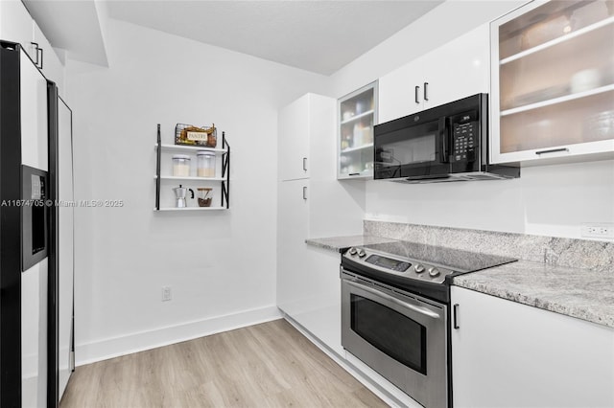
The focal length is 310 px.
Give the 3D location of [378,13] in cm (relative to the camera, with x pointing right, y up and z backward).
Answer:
(53, 141, -231)

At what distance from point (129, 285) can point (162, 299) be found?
273 mm

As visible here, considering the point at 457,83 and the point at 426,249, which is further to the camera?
the point at 426,249

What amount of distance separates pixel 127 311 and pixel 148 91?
175 cm

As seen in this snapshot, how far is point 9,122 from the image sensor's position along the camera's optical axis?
3.62ft

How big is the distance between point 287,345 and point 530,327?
184 cm

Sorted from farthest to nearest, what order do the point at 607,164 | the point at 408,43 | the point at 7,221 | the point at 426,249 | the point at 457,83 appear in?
the point at 408,43 → the point at 426,249 → the point at 457,83 → the point at 607,164 → the point at 7,221

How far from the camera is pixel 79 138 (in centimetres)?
226

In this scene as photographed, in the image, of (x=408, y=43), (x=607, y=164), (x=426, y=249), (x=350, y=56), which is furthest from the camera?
(x=350, y=56)

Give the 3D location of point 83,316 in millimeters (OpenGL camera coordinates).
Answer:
(-1640, -829, -2297)

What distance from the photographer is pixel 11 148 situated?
1116 millimetres

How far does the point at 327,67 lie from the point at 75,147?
2.33 metres

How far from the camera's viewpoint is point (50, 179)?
1.51m

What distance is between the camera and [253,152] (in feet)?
9.71

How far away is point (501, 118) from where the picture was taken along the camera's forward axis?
155 centimetres

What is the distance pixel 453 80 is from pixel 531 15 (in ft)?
1.38

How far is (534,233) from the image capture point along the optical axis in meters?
1.69

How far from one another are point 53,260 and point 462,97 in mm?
2268

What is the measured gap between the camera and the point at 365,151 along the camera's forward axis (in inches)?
99.8

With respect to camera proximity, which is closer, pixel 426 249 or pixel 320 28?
pixel 426 249

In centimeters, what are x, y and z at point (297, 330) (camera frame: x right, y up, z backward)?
(-8, -114, -279)

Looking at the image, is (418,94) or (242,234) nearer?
(418,94)

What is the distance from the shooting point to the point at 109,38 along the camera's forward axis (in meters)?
2.35
